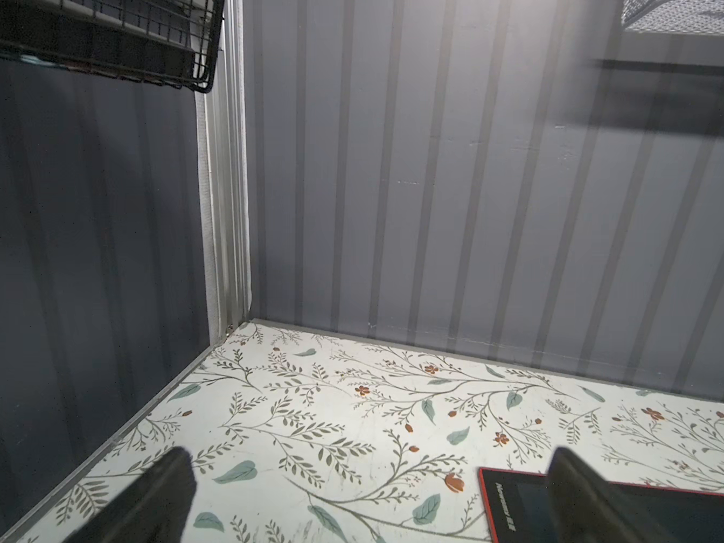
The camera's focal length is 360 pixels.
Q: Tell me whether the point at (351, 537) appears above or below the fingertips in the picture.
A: Below.
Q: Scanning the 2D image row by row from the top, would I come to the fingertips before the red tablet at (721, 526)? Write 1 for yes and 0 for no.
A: 1.
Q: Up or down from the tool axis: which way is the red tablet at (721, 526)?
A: Down.
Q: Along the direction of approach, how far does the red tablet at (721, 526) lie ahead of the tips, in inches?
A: Roughly 3.8 in.
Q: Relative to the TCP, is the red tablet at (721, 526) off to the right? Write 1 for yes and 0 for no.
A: 1
